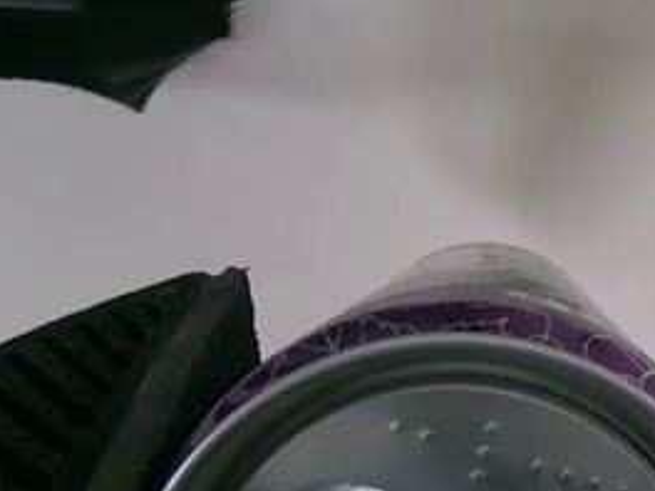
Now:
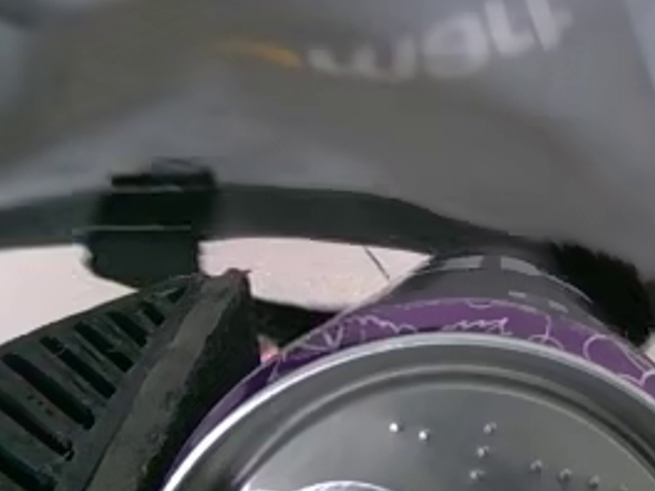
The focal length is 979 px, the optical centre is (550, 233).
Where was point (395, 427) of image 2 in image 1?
moved
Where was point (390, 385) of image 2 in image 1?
moved
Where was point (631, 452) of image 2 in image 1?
moved
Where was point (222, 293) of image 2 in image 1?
on the gripper
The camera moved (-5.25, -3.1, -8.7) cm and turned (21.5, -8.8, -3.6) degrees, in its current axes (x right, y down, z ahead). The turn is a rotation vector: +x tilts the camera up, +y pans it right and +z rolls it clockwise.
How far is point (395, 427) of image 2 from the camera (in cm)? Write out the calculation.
In image 1: it moved, so can't triangulate
Depth by eye ≈ 8.3 cm
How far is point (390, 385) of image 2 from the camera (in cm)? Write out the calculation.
In image 1: it moved, so can't triangulate
Depth by eye ≈ 8.4 cm
